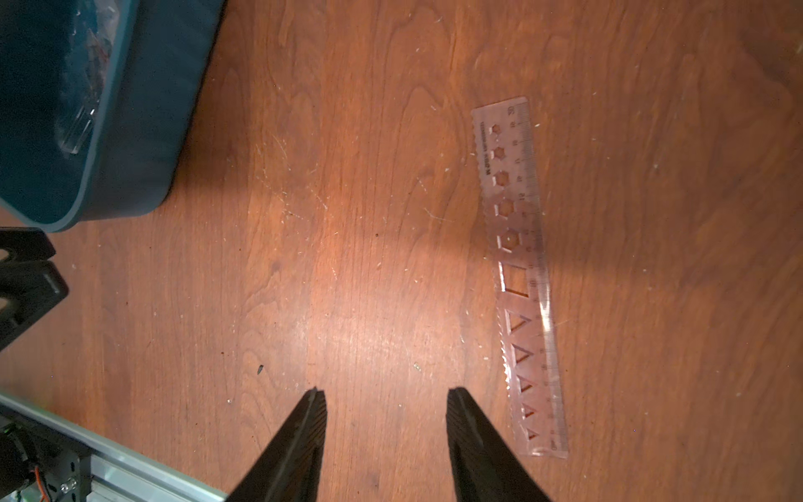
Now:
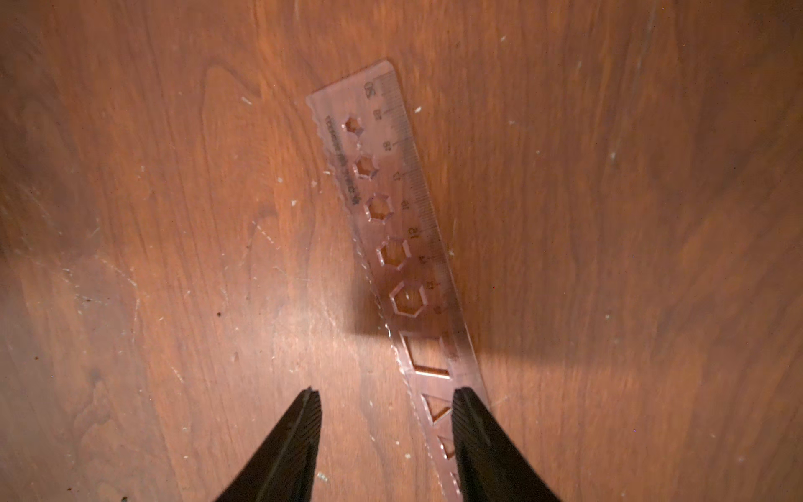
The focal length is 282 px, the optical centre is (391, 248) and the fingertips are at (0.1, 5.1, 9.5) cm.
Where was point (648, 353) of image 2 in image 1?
[672, 299]
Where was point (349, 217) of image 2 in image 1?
[481, 182]
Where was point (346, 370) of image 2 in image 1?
[455, 284]
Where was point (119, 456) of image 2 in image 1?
[270, 331]
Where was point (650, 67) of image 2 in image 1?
[682, 119]
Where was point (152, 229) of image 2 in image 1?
[350, 174]
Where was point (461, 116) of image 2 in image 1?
[563, 132]
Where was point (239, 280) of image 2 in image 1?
[397, 214]
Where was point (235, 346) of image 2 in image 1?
[381, 258]
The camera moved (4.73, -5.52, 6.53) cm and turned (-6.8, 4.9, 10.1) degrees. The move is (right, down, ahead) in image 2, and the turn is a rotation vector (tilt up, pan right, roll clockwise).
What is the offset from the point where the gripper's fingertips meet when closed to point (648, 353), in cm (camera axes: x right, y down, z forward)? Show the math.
Same point in image 1: (672, 299)
Lens distortion: small
With the camera's turn undone = (672, 299) rotated by (6.8, -4.9, -10.1) degrees = (628, 219)
Parallax in y = 219 - 353 = -134 px
Pixels from centre = 219 - 248 = -29 px
Depth = (focal length × move down - pixels from centre × move ahead) / parallax = (282 × (-5.52) - (-29) × 6.53) / (-134) = (-1556.64 - (-189.37)) / (-134) = -1367.27 / (-134) = 10.2 cm
Right of the camera ≈ 9.3 cm
Down from the camera ≈ 3.6 cm
From the fingertips = (right, down, depth) - fingertips = (9.3, 3.6, 10.2) - (0.1, 5.1, 9.5) = (9.2, -1.5, 0.7) cm
Between the fingers? no
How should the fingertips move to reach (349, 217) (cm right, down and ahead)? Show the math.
Same point in image 1: (481, 182)
Lens distortion: small
With the camera's turn undone = (481, 182) rotated by (6.8, -4.9, -10.1) degrees = (442, 134)
Parallax in x = 442 - 349 = 93 px
Pixels from centre = 442 - 391 = 51 px
Depth = (focal length × move right - pixels from centre × move ahead) / parallax = (282 × 4.73 - 51 × 6.53) / 93 = (1333.86 - 333.03) / 93 = 1000.83 / 93 = 10.8 cm
Right of the camera = (x - centre x) × depth / focal length = (349 - 391) × 10.8 / 282 = -1.6 cm
Down from the camera = (y - centre y) × depth / focal length = (217 - 248) × 10.8 / 282 = -1.2 cm
From the fingertips = (right, down, depth) - fingertips = (-1.6, -1.2, 10.8) - (0.1, 5.1, 9.5) = (-1.7, -6.3, 1.3) cm
Between the fingers? no
